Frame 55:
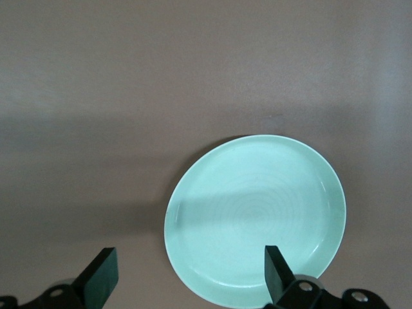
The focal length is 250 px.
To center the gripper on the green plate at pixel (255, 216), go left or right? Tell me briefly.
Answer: Right, no doubt.
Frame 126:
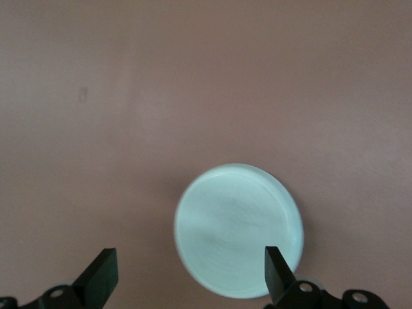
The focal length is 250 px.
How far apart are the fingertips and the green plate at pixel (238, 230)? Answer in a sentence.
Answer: The green plate at pixel (238, 230) is 189 millimeters away.
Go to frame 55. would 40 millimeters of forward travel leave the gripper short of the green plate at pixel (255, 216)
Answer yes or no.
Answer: yes
